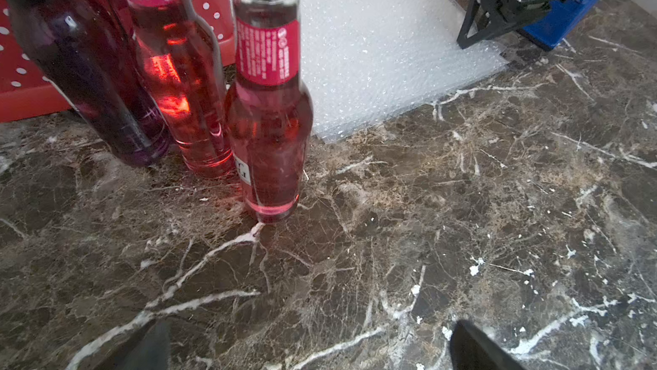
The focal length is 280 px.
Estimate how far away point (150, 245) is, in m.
0.250
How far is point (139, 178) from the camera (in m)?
0.275
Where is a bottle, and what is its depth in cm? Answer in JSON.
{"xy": [70, 38], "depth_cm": 16.9}
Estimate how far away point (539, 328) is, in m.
0.254
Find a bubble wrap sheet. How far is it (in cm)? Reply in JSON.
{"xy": [384, 59], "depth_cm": 37.8}
